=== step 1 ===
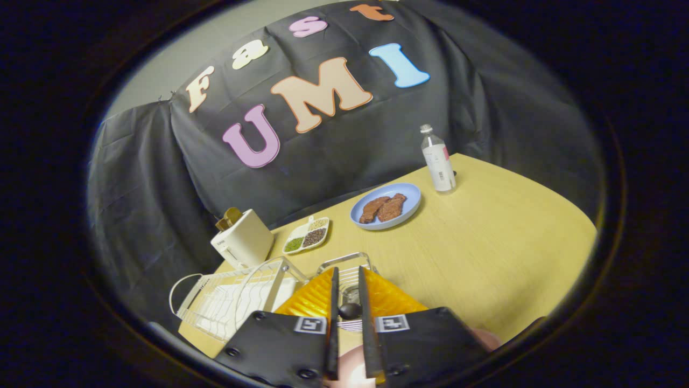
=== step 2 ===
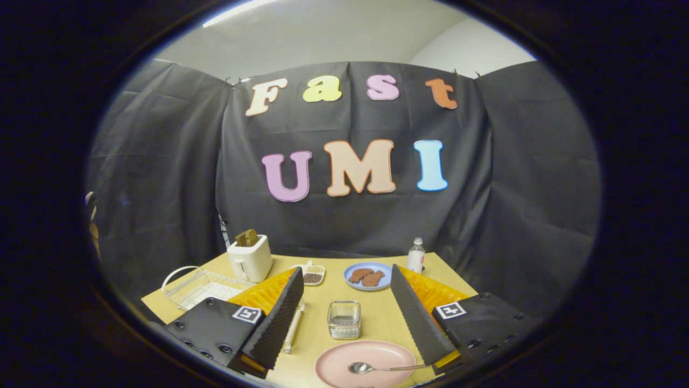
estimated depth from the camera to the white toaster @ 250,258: 21 inches
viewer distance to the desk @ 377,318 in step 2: 15 inches
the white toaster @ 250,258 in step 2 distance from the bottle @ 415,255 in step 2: 23 inches
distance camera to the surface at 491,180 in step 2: 29 inches
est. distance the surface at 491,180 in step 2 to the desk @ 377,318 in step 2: 37 inches
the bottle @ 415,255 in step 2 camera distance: 22 inches
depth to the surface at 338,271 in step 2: 27 inches
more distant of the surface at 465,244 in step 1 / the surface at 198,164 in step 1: The surface at 198,164 in step 1
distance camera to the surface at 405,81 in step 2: 31 inches
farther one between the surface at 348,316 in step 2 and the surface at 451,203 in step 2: The surface at 451,203 in step 2
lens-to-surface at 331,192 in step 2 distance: 36 inches
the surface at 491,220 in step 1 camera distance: 10 inches
